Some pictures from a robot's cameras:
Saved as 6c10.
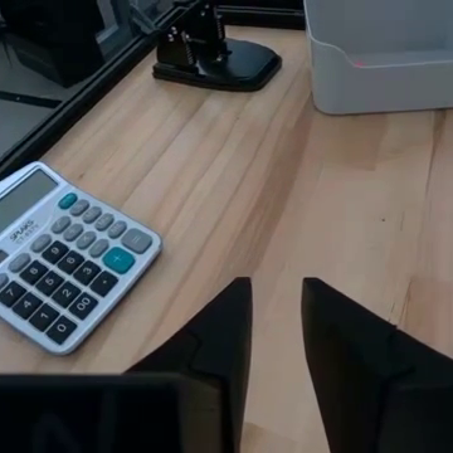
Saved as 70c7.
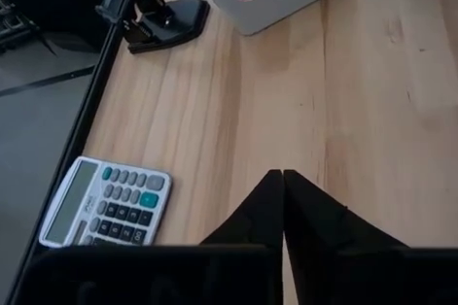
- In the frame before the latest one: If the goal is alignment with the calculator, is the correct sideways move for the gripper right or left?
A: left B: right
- A
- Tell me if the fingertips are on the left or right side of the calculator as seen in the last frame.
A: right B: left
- A
